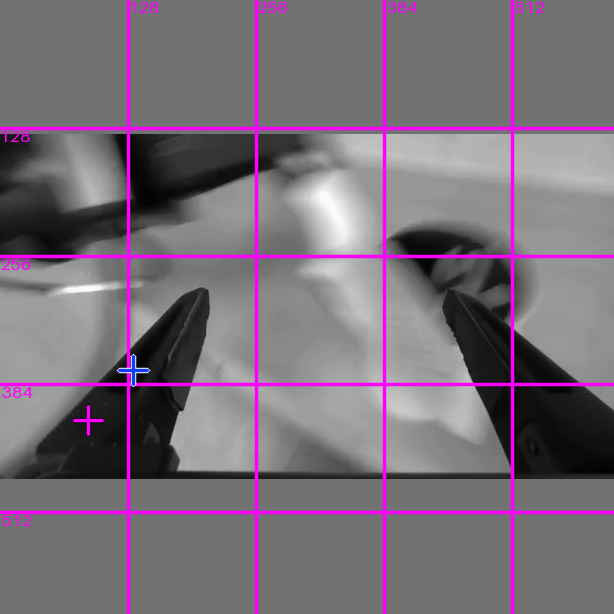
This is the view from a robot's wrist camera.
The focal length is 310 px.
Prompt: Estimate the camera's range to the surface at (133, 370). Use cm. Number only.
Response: 8.1

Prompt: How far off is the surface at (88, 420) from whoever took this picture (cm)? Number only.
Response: 6.6

